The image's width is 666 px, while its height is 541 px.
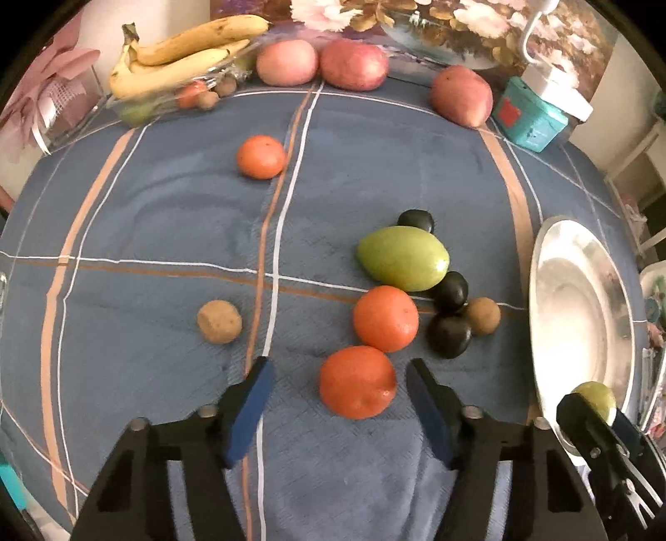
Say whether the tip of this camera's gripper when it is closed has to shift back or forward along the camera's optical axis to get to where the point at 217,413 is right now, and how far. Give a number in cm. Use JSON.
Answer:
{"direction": "back", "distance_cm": 5.9}

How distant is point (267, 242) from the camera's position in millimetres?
167

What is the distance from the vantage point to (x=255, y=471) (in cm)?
12.4

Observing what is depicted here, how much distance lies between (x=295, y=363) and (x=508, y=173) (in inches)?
10.90

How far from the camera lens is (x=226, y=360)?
0.144 meters

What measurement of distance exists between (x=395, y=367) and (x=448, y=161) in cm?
19.0

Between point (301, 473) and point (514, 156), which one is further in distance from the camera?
point (514, 156)

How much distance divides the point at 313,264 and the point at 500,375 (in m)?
0.159

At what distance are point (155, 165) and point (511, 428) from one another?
318 millimetres

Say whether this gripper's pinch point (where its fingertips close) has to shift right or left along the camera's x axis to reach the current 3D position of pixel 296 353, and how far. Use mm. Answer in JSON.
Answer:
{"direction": "left", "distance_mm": 24}

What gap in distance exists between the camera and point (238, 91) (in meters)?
0.219

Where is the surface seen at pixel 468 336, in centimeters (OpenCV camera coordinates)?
(8.1, 2.8, 14.2)

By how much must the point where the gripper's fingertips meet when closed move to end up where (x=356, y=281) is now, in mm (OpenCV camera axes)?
(13, -42, 35)

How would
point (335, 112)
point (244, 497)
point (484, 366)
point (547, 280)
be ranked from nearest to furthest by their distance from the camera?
point (244, 497) → point (484, 366) → point (547, 280) → point (335, 112)

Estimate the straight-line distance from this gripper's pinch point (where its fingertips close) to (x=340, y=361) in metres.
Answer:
0.007

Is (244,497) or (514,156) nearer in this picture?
(244,497)

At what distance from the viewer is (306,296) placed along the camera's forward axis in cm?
16.0

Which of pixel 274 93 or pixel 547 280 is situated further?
pixel 274 93

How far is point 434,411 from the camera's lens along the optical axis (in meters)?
0.081

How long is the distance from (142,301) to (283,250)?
0.113 m

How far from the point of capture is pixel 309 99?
0.708 ft

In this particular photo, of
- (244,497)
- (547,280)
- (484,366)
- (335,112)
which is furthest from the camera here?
(335,112)

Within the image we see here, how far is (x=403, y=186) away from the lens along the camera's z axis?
0.622ft

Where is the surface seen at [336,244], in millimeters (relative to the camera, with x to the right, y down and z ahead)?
(0, -32, 172)

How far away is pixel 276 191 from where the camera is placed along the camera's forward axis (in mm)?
180

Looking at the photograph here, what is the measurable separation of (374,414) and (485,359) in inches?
3.74

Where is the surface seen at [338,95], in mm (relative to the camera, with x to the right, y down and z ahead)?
(1, -220, 223)
